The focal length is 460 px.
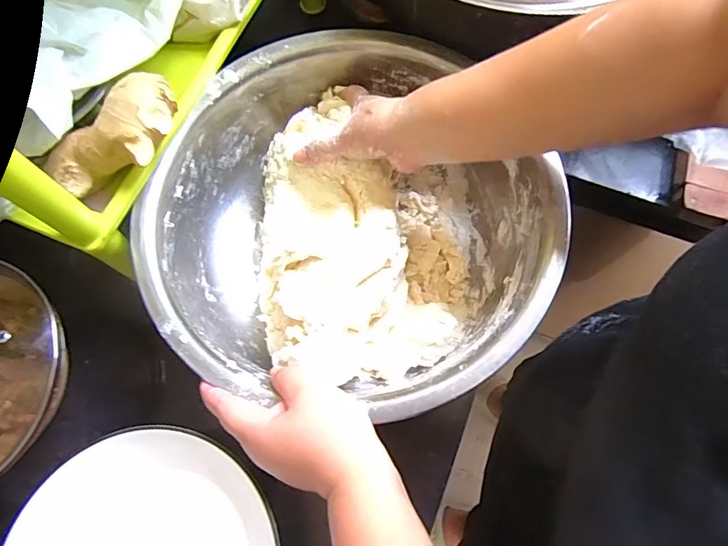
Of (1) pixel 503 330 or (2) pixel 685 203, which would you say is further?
(2) pixel 685 203

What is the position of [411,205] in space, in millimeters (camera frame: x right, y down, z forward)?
(48, -69, 471)

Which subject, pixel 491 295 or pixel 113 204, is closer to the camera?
pixel 113 204

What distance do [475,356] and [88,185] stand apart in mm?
328

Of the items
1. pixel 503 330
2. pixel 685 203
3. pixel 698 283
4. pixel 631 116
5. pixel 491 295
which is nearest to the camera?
pixel 698 283

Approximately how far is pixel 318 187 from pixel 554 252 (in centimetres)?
21.2

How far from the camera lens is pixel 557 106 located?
0.957 feet

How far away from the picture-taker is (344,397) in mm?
310

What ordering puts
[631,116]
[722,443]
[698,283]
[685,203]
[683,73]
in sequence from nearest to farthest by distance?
1. [722,443]
2. [698,283]
3. [683,73]
4. [631,116]
5. [685,203]

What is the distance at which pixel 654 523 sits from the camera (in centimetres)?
16.6

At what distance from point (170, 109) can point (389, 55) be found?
0.668 ft

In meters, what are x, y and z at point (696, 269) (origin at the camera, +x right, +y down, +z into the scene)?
(0.136, -0.002, 0.189)

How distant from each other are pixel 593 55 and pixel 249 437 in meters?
0.31

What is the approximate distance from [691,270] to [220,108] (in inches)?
15.17

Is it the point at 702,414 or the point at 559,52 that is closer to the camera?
the point at 702,414

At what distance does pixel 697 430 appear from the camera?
16.7cm

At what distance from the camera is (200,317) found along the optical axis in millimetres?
377

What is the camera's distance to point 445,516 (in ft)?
3.48

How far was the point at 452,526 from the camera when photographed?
1.05m

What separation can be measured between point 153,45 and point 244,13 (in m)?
0.09

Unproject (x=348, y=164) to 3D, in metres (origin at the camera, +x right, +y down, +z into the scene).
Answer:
(-0.014, -0.099, 0.421)

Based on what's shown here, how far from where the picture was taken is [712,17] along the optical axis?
23.2 cm

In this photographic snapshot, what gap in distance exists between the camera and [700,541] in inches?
6.01
